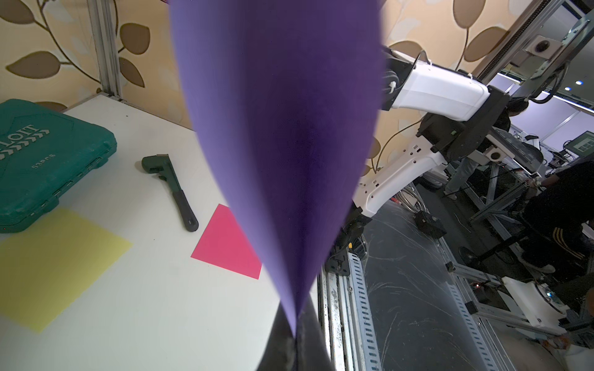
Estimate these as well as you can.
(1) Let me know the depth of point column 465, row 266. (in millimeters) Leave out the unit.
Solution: 735
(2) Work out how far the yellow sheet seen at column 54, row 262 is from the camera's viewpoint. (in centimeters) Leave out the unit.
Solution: 33.0
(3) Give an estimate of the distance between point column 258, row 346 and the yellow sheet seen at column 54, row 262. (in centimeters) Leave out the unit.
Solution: 35.5
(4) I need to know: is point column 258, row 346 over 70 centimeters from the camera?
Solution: Nope
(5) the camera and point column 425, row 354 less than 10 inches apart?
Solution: Nope
